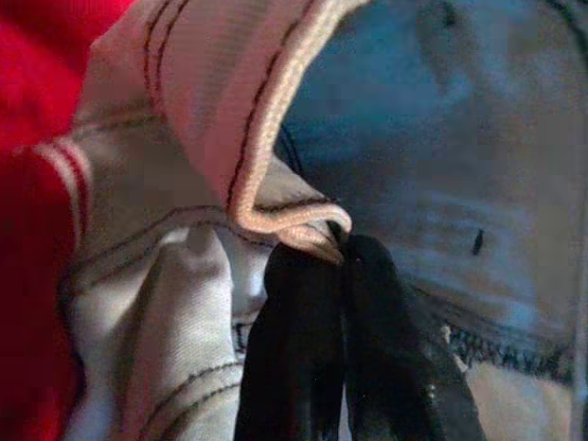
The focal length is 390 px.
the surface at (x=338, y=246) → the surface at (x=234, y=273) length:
3.9 centimetres
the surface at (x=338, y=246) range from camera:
8.0 centimetres
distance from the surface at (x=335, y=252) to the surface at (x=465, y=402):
3.5 centimetres
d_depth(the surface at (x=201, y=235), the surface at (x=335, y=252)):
2.7 centimetres
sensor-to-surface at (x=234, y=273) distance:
10.7 centimetres
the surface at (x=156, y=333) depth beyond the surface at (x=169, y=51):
2.1 centimetres
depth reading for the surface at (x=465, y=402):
5.7 centimetres
